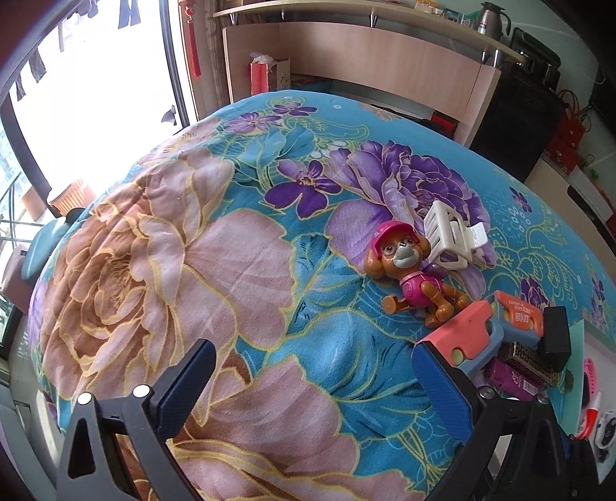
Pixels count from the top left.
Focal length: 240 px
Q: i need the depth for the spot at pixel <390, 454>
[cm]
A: 10.2 centimetres.
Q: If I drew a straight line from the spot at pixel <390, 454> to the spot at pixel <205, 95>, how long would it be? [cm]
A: 156.3 centimetres.
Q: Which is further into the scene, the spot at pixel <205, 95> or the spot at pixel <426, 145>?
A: The spot at pixel <205, 95>.
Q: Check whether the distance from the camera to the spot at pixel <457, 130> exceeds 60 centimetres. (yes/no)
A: Yes.
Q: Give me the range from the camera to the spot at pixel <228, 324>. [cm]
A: 13.9 centimetres.
